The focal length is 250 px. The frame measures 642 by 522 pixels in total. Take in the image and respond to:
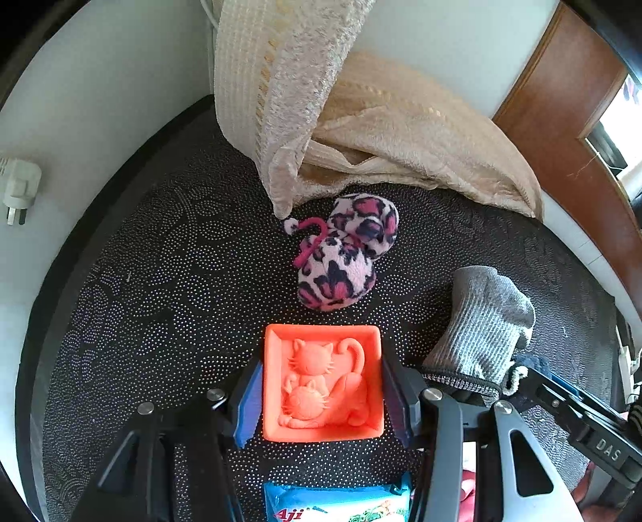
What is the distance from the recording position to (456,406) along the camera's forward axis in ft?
0.216

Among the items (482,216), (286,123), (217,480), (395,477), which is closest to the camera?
(217,480)

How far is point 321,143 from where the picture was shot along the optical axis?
0.171m

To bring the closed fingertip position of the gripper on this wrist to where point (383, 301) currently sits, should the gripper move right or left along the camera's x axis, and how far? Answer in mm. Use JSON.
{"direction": "right", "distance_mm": 43}

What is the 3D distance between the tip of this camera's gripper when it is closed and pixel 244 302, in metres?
0.061

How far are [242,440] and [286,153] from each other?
0.132m

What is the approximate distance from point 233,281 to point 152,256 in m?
0.072

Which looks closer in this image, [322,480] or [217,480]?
[217,480]

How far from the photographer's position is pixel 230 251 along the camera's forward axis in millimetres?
168

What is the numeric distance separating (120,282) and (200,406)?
143mm

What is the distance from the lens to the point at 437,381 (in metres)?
0.126

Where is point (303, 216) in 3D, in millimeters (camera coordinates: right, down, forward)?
(-15, -51, 188)

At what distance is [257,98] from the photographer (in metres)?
0.093

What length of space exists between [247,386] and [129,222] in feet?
0.615

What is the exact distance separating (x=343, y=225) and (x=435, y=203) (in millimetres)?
127

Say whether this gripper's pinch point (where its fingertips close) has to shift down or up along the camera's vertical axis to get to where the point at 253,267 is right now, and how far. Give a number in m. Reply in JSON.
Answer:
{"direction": "up", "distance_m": 0.045}

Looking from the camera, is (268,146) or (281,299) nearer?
(268,146)

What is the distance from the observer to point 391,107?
0.167 meters

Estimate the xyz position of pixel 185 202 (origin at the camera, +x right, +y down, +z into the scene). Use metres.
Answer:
(-0.117, -0.067, 0.178)

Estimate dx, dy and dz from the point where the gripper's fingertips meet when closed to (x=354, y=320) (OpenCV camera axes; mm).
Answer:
(21, -9, 34)

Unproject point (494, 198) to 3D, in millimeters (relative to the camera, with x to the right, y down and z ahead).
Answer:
(196, -95, 221)

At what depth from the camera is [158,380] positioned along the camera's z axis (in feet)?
0.410

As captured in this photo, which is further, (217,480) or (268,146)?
(268,146)

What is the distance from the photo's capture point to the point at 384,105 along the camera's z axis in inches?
6.55

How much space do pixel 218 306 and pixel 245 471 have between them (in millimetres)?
110

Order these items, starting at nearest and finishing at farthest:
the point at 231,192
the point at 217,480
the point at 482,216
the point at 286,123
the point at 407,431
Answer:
the point at 217,480 < the point at 407,431 < the point at 286,123 < the point at 231,192 < the point at 482,216

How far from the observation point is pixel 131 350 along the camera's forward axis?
0.127 metres
